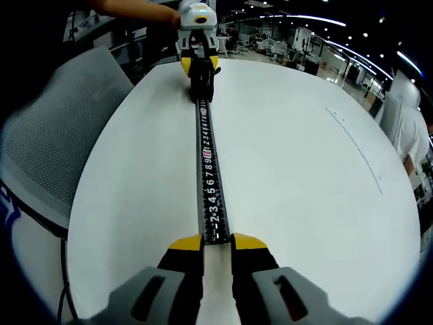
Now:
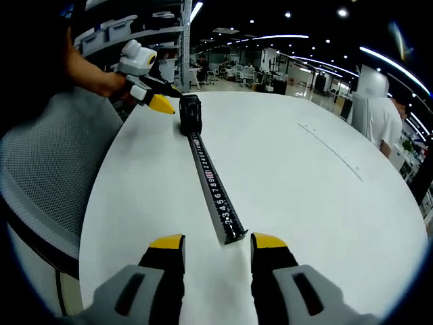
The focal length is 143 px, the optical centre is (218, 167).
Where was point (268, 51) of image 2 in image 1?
[303, 31]
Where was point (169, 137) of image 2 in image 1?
[176, 103]
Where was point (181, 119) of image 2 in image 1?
[191, 83]
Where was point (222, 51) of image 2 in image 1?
[254, 24]
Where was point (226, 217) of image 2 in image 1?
[213, 212]
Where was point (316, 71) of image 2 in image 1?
[351, 61]
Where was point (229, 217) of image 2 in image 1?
[217, 213]
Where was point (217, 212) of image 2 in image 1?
[203, 204]
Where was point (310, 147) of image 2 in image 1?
[335, 139]
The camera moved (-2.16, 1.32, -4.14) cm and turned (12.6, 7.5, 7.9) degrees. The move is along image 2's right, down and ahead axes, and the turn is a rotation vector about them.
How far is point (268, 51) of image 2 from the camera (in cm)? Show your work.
Same point in image 1: (303, 31)
Lens distortion: too large to triangulate
Depth ≈ 399.6 cm
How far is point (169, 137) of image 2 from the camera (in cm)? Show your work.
Same point in image 1: (176, 103)
Lens distortion: too large to triangulate
Depth ≈ 30.7 cm
